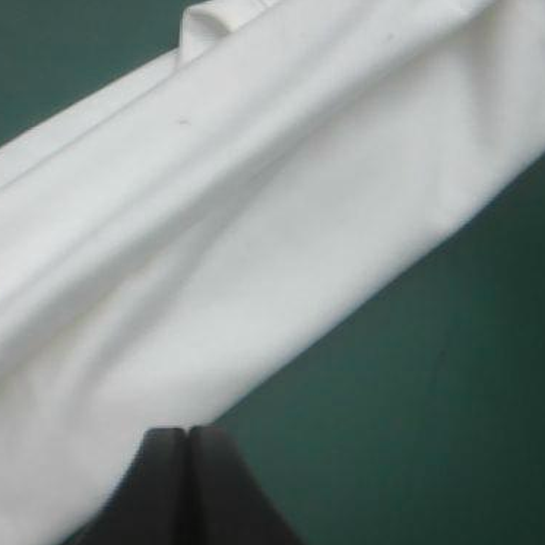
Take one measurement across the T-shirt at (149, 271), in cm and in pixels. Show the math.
Physical size ≈ 13.3 cm
Edges: (37, 128), (244, 392)
Size in pixels = √((244 - 37)² + (392 - 128)²) = 335 px
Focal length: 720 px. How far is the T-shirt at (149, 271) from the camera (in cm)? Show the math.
Distance = focal length × physical size / size in pixels = 720 × 13.3 / 335 = 28.6 cm
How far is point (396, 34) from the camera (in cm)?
28.5
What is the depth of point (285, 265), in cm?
28.3
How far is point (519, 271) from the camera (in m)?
0.300
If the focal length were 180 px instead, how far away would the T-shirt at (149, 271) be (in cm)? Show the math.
Distance = focal length × physical size / size in pixels = 180 × 13.3 / 335 = 7.1 cm
